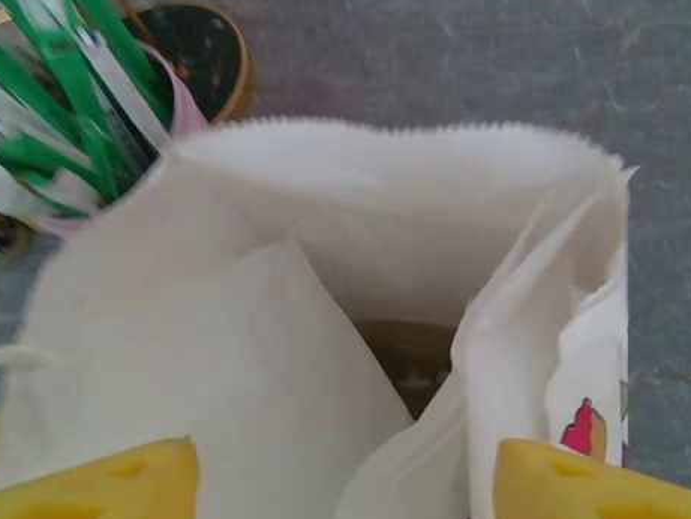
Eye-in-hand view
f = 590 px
The z-distance from the camera to the spot at pixel column 633, row 396 is 35.6 centimeters.
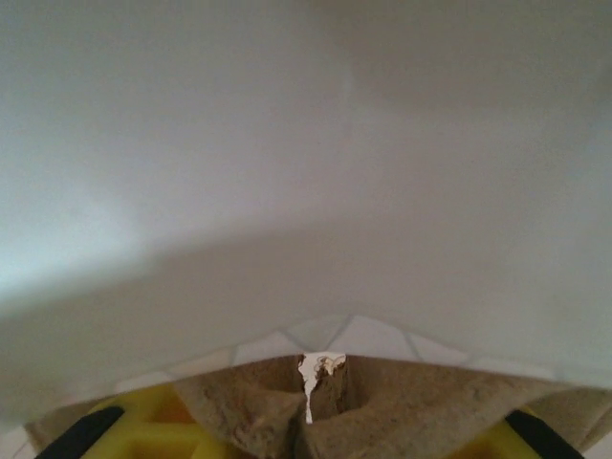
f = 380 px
The z-distance from the camera to the spot at pixel column 119, row 226 is 21.3 centimeters.
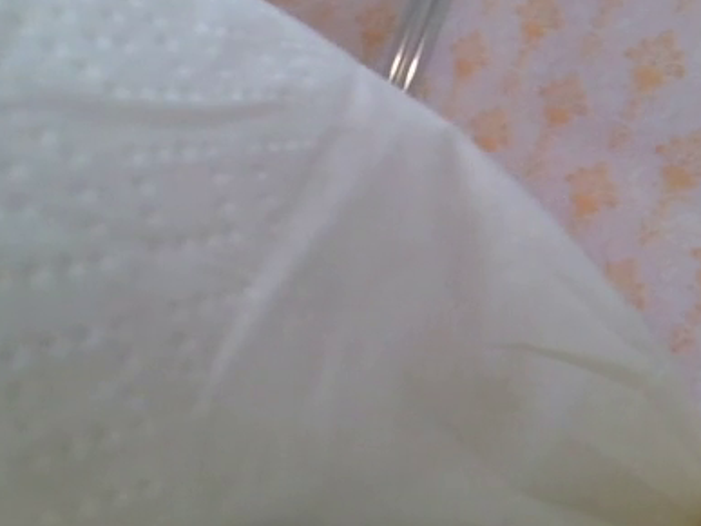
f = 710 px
The z-distance from the camera to the spot at pixel column 696, row 111 is 56.4 centimeters.
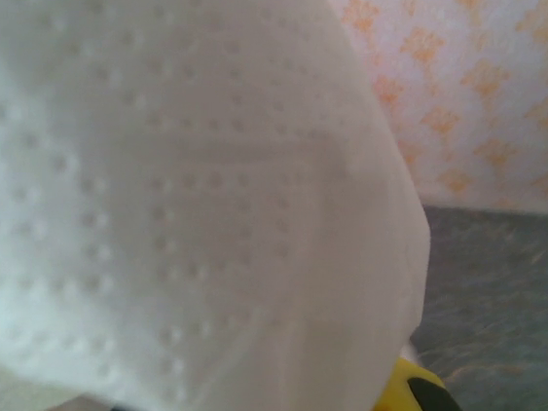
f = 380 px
The z-distance from the camera to the spot at pixel column 387, row 70 is 55.8 centimeters.
